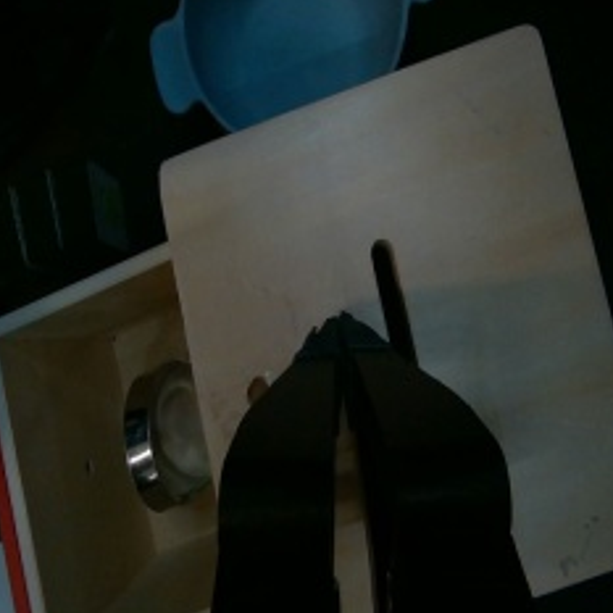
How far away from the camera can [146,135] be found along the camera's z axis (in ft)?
0.813

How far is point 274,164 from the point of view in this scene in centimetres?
13.8

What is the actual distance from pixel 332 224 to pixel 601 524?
0.114 meters

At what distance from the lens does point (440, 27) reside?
9.51 inches

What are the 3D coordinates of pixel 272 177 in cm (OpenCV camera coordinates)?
(-1.1, -3.2, 13.8)

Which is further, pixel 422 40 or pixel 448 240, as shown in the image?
pixel 422 40

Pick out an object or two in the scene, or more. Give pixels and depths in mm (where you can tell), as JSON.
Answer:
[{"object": "round metal cutter", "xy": [159, 440]}, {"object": "blue-grey bowl", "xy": [285, 46], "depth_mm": 245}, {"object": "pale wooden box", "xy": [401, 230], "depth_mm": 136}]

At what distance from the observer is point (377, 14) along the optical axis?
233 millimetres

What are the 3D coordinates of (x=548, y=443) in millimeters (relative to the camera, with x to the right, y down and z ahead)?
(80, 34, 133)

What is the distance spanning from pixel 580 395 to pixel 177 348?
8.00 inches

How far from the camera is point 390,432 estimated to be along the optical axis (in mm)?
81

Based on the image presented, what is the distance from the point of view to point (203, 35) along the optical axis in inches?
9.10

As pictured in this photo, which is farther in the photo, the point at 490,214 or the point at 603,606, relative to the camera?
the point at 603,606

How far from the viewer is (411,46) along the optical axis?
0.243m

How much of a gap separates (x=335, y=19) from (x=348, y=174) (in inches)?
5.58

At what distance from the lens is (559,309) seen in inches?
5.26

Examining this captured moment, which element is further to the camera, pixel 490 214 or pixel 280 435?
pixel 490 214
